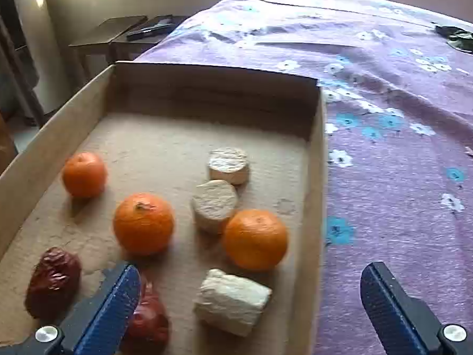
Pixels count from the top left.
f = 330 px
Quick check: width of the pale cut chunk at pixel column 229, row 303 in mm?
31 millimeters
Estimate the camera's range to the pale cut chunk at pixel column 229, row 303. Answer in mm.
142 millimeters
